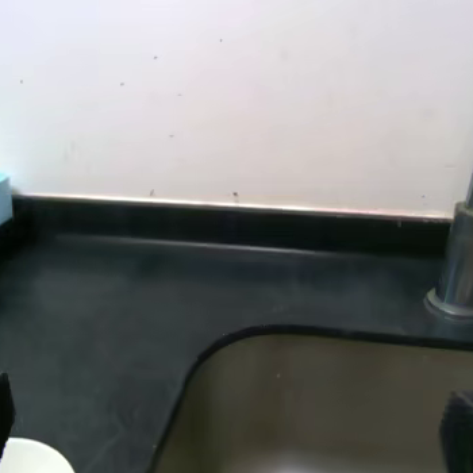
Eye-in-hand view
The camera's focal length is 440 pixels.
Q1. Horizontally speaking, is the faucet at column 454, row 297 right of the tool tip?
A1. Yes

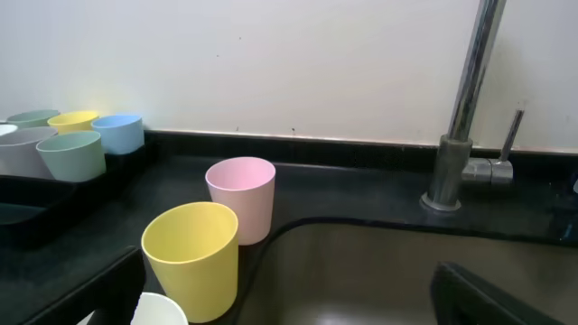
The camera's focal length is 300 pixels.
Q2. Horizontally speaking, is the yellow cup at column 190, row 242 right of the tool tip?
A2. No

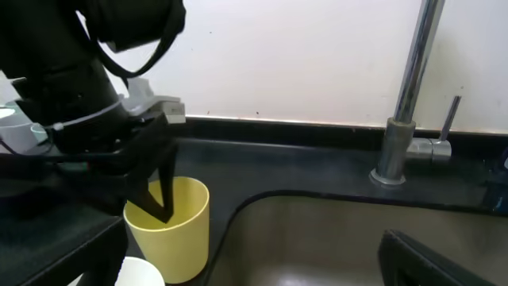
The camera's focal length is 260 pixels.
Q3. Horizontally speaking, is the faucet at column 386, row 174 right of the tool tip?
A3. Yes

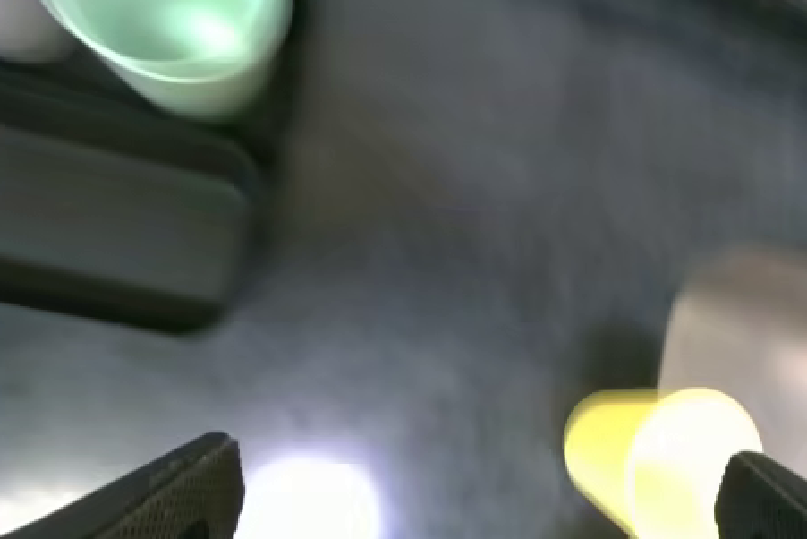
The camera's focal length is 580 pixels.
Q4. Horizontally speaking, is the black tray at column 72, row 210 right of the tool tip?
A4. No

